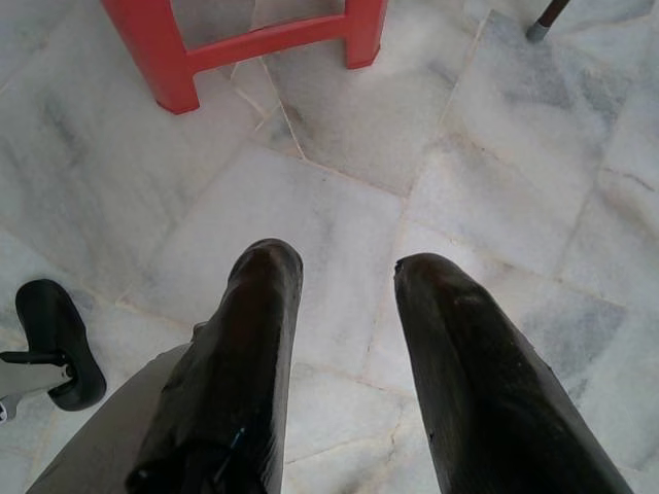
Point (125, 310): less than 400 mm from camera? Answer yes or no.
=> no
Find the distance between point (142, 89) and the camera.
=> approximately 584 mm
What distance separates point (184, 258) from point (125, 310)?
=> approximately 112 mm
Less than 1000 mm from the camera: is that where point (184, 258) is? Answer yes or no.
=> yes
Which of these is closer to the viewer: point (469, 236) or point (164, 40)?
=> point (164, 40)
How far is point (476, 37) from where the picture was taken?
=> approximately 624 mm
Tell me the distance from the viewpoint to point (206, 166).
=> approximately 593 mm
